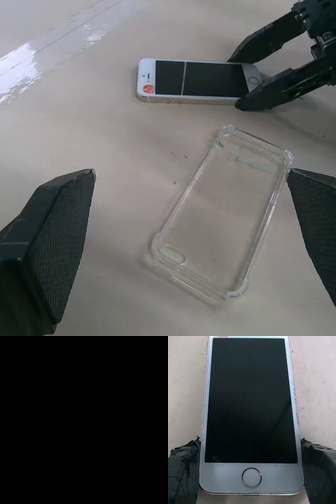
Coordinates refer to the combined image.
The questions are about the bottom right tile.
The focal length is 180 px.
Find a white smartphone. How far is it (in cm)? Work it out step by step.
Position in the image: (250, 407)
Opposite edges: (203, 410), (296, 410)
Apparent span = 296 - 203 = 93 px
Real span ≈ 5.4 cm
Distance from the camera = focal length × real span / apparent span = 180 × 5.4 / 93 = 10.5 cm
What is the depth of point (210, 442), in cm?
9.7
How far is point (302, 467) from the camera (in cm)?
9.4
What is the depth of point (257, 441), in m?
0.10
